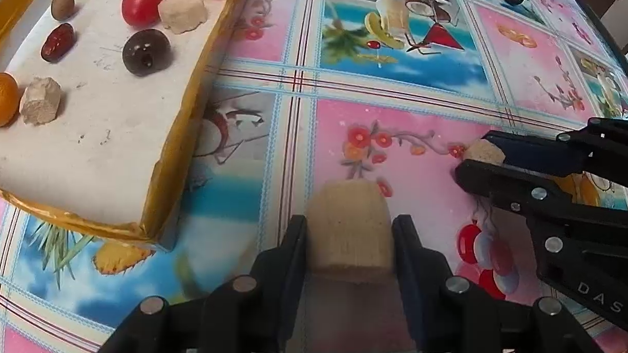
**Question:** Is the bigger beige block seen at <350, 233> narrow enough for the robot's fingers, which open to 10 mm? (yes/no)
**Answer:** No.

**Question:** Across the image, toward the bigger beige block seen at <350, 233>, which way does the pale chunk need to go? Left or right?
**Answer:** Left.

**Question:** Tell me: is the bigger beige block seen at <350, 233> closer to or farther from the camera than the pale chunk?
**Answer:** Closer.

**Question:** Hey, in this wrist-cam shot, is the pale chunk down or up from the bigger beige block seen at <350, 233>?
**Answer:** Up.

